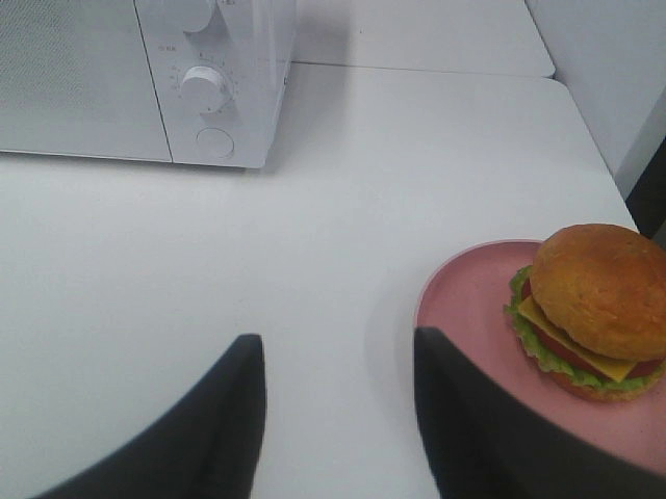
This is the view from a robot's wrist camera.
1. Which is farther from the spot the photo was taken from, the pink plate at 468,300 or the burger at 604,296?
pink plate
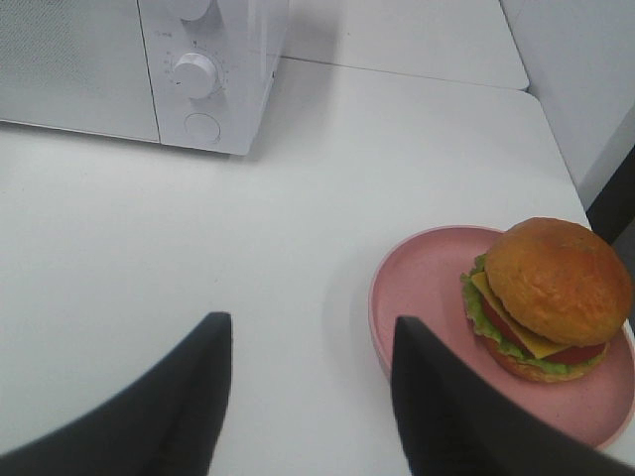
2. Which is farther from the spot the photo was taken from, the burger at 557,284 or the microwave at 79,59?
microwave
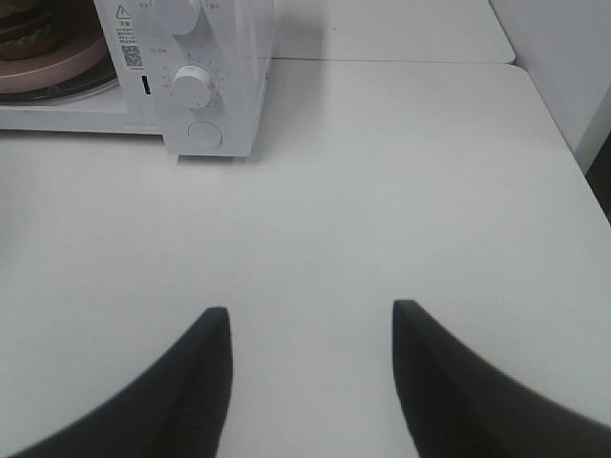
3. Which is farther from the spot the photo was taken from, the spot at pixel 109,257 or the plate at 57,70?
plate at 57,70
